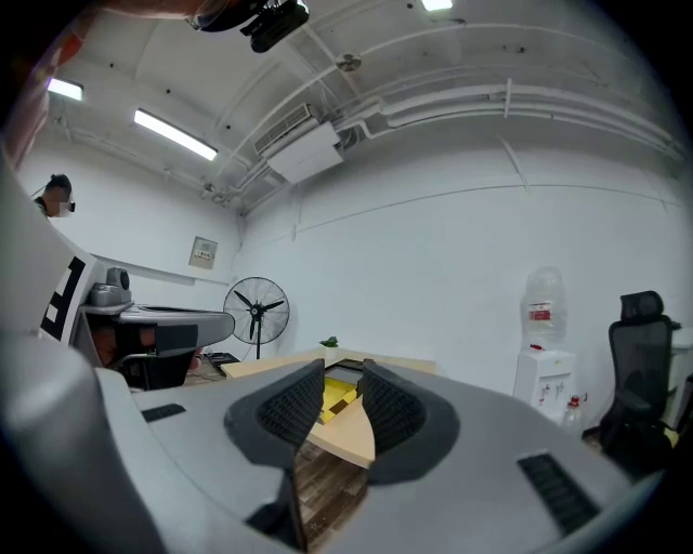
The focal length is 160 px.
how much deeper in the frame is the spot at column 221, row 348 than the spot at column 367, row 243
0.94 m.
Estimate depth: the spot at column 491, row 307.
0.90 m.
How far does the yellow box located at column 337, row 392 lie from the point of view of this shot?
0.59 m.
Which of the two, the spot at column 469, row 377 or the spot at column 360, row 271, is further from the camera?
The spot at column 360, row 271.
